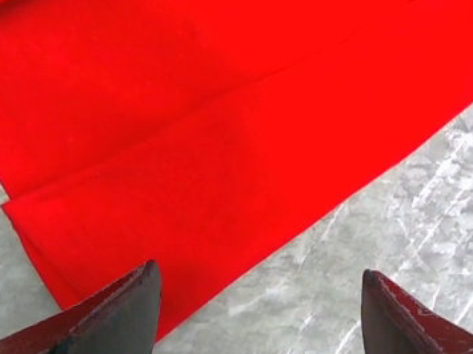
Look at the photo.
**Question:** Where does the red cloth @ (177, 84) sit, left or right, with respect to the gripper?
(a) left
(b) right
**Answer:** (a) left

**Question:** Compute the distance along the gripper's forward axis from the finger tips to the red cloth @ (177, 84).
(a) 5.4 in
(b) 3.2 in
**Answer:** (a) 5.4 in

